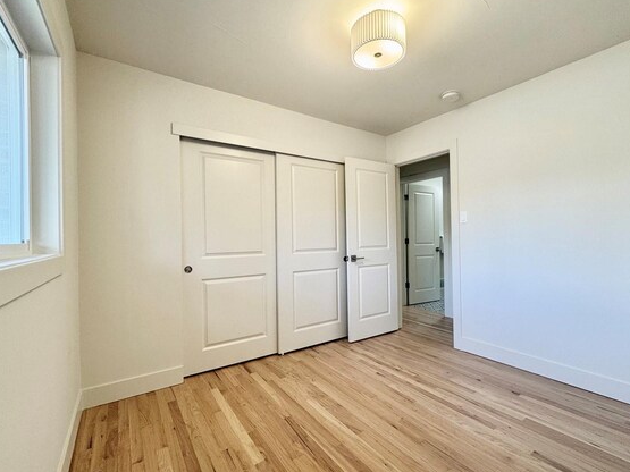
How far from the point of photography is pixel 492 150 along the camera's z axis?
253 cm

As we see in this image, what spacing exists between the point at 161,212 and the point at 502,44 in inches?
103

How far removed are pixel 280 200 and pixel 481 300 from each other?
2.08m

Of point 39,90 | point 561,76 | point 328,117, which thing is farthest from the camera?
point 328,117

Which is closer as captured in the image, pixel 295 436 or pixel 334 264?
pixel 295 436

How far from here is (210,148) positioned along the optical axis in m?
2.41

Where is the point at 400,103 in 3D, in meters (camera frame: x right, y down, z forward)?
(0.81, -1.24, 2.70)

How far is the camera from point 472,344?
2.67m

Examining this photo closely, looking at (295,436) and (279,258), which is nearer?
(295,436)

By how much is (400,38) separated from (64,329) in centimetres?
228

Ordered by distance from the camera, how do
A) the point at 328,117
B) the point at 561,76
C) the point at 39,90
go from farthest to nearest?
the point at 328,117, the point at 561,76, the point at 39,90

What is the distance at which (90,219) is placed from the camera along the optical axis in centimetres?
192

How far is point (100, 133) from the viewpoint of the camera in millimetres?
1975

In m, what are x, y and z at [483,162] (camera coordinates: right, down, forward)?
(1.54, -0.66, 2.60)

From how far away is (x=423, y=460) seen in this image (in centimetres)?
138

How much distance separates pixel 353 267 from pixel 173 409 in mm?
1948

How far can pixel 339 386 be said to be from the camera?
2.10 m

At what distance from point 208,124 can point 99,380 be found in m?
2.01

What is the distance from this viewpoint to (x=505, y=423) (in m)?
1.64

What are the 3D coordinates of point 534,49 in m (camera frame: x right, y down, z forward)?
(1.48, -1.26, 1.93)

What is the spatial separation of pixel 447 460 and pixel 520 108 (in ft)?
8.44

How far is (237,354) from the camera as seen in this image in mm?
2500

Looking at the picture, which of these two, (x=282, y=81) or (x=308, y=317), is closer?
(x=282, y=81)
